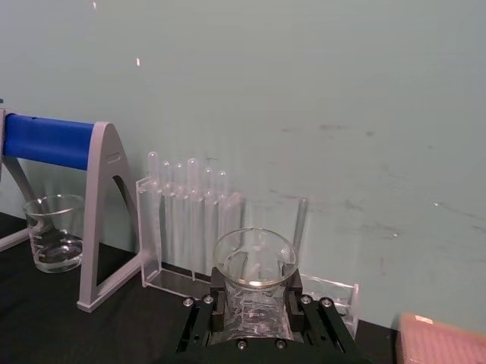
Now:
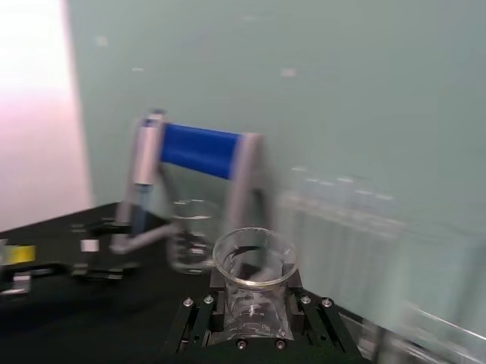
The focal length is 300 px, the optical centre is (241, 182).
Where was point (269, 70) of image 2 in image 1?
[122, 58]
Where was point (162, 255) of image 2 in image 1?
[26, 259]
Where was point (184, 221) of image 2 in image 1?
[46, 217]
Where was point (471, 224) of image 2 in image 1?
[295, 189]
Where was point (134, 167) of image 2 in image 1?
out of view
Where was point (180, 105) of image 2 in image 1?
[31, 93]
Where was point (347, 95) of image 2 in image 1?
[194, 83]
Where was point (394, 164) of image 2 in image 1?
[237, 145]
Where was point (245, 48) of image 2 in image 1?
[95, 34]
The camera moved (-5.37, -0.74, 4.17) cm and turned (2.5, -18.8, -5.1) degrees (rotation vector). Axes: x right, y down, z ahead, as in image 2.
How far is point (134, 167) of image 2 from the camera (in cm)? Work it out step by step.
Match in image 1: out of view, so can't triangulate
Estimated depth ≈ 54.6 cm
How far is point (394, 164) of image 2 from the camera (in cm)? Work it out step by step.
Match in image 1: (237, 145)
Lens distortion: small
Corrected for the turn = (237, 145) rotated by (-2.5, 18.8, 5.1) degrees = (341, 161)
Shift in x = 341 - 394 = -53 px
Pixels from centre = 341 - 241 = 100 px
Depth = (focal length · move right - pixels from centre · move ahead) / shift = (300 · (-5.37) - 100 · 4.17) / (-53) = (-1611 - 417) / (-53) = -2028 / (-53) = 38.3 cm
